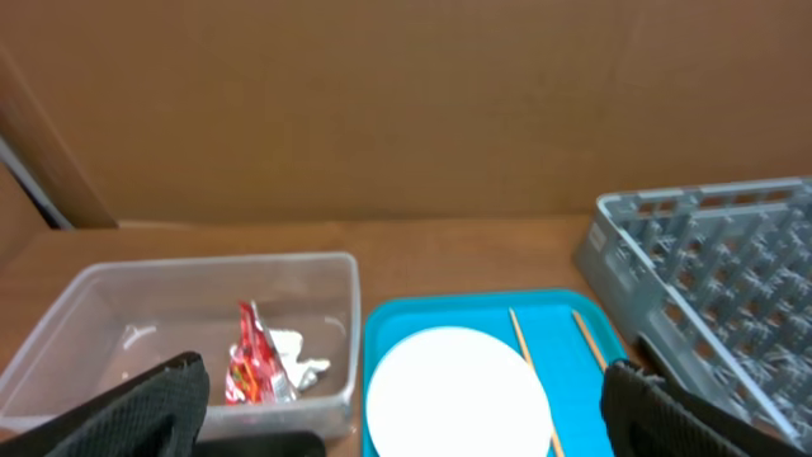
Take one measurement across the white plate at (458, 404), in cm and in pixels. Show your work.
Real size: about 18.6 cm
Edge pixels: (367, 392), (543, 392)
Size in pixels = 543 - 367 = 176 px
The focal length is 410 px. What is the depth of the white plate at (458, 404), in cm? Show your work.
Distance from the camera = focal length * real size / size in pixels = 410 * 18.6 / 176 = 43.3 cm
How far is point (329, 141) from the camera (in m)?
0.60
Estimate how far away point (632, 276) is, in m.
0.50
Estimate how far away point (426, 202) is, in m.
0.68
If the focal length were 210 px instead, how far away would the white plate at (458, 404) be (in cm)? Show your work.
Distance from the camera = focal length * real size / size in pixels = 210 * 18.6 / 176 = 22.2 cm
